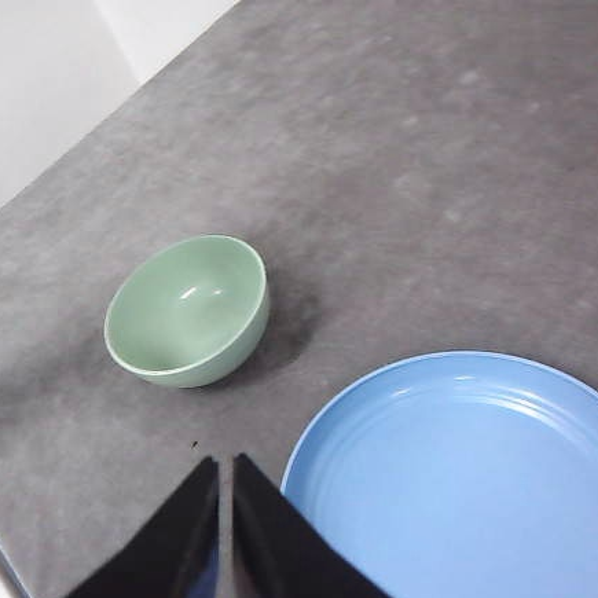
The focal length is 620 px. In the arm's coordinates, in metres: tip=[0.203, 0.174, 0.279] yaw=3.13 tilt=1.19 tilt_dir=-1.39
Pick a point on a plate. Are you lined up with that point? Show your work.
Plate: pixel (476, 480)
Going straight down, the gripper lands: below the picture
Offset right in the picture ≈ 0.048 m
Offset up in the picture ≈ 0.123 m
Picture right, in the arm's axes = (cos(yaw), sin(yaw)) = (cos(3.13), sin(3.13)) = (-1.000, 0.012)
Picture up, in the arm's axes = (-sin(yaw), cos(yaw)) = (-0.012, -1.000)
Move = offset right · picture right + offset up · picture up = 0.048 · (-1.000, 0.012) + 0.123 · (-0.012, -1.000) = (-0.049, -0.122) m
Target = tip + move = (0.203, 0.174) + (-0.049, -0.122) = (0.154, 0.052) m
Length of the move = √((-0.049)² + (-0.122)²) = 0.131 m
Lined up (within 0.02 m)? 0.131 ≥ 0.02, so no
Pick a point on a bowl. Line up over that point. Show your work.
Bowl: pixel (186, 319)
Going straight down, the gripper lands: below the picture
Offset right in the picture ≈ -0.140 m
Offset up in the picture ≈ 0.313 m
Picture right, in the arm's axes = (cos(yaw), sin(yaw)) = (cos(3.13), sin(3.13)) = (-1.000, 0.012)
Picture up, in the arm's axes = (-sin(yaw), cos(yaw)) = (-0.012, -1.000)
Move = offset right · picture right + offset up · picture up = -0.140 · (-1.000, 0.012) + 0.313 · (-0.012, -1.000) = (0.136, -0.315) m
Target = tip + move = (0.203, 0.174) + (0.136, -0.315) = (0.339, -0.141) m
Length of the move = √(0.136² + (-0.315)²) = 0.343 m
Lined up before moving (within 0.02 m)? 0.343 ≥ 0.02, so no
